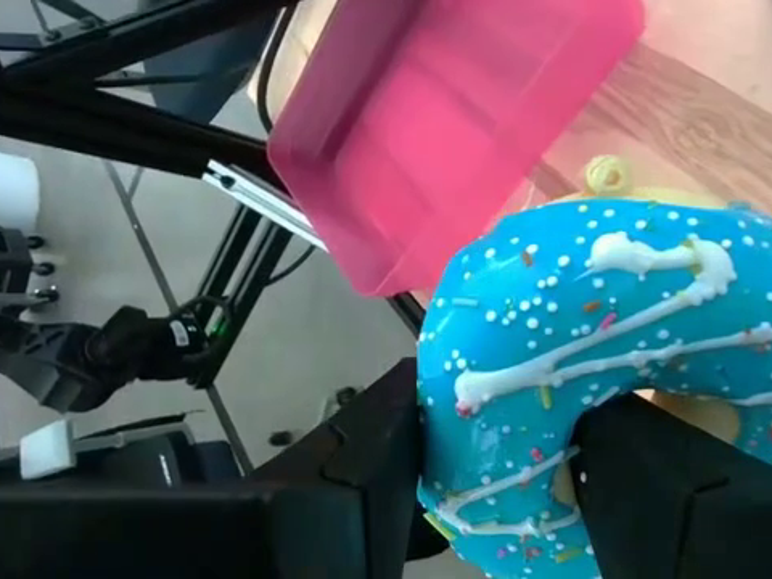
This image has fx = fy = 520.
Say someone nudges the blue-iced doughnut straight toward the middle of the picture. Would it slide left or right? left
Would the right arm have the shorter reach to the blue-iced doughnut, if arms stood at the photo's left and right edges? yes
